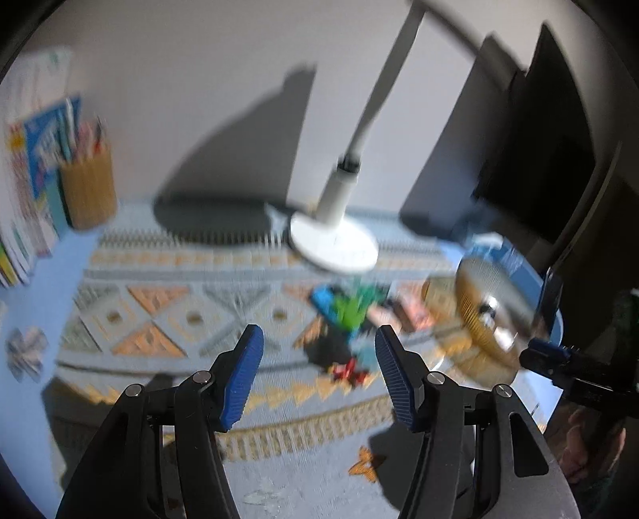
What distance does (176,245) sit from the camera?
307 mm

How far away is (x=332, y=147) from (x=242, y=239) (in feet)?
0.725

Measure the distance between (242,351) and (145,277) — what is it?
0.798 ft

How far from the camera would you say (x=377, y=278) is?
1.299 feet

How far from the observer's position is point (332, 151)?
400 mm

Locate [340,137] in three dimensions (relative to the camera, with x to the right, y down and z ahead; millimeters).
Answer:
(42, -225, 386)

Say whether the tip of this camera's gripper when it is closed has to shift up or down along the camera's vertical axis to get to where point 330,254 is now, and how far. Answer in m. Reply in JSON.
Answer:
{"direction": "up", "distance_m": 0.054}

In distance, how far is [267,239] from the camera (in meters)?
0.377

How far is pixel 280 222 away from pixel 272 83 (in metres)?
0.237

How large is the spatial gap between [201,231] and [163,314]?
0.155 meters

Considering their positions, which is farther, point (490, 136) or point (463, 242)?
point (463, 242)

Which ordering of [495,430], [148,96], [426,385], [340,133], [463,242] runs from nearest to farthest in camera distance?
[495,430] < [426,385] < [148,96] < [340,133] < [463,242]

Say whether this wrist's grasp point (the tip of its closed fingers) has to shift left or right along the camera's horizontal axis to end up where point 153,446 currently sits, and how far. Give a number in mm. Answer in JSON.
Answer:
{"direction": "left", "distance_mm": 49}

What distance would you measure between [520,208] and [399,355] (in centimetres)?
71.6

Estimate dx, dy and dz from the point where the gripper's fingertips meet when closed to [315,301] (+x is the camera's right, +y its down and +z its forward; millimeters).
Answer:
(-1, 9, 178)

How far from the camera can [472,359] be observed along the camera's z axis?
0.320m

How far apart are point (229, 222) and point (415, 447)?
408 millimetres

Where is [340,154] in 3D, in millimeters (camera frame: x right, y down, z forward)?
(41, -202, 408)

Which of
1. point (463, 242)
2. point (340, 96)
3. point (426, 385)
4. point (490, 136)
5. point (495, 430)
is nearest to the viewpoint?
point (495, 430)

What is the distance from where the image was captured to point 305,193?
0.451m

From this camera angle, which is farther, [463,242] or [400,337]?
[463,242]

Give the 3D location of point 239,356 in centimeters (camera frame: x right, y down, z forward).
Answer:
(-3.1, 3.5, 8.9)

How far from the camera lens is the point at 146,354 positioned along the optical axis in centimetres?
19.0

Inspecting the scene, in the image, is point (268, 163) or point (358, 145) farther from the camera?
point (268, 163)

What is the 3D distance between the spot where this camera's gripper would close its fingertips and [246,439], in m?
0.138

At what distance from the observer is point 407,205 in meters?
0.544

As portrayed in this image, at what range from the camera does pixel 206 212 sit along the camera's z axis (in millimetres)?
374
